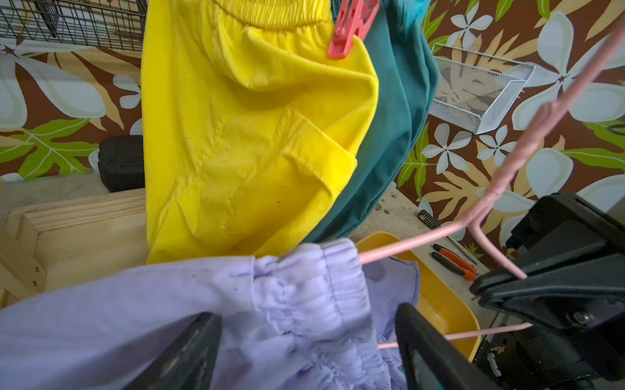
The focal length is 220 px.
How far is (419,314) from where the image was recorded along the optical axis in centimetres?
8.4

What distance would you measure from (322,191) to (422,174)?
0.733 metres

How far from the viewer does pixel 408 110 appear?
15.9 centimetres

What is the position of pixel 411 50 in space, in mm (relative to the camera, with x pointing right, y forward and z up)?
(75, 163, 99)

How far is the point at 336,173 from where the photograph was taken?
0.435 ft

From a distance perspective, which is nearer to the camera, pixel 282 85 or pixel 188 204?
pixel 282 85

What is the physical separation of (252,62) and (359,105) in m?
0.105

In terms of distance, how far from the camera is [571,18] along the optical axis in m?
0.445

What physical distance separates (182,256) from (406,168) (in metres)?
0.752

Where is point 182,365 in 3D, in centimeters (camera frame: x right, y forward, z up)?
(-3.9, 6.6, -4.9)

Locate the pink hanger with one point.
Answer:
(422, 238)

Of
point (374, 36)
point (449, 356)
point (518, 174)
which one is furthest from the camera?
point (518, 174)

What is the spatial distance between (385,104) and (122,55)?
0.550 meters

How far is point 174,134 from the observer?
0.296m

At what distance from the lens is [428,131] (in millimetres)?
715

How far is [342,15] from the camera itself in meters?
0.133

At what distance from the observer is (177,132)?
0.293 meters

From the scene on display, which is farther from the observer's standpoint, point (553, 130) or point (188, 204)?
point (553, 130)
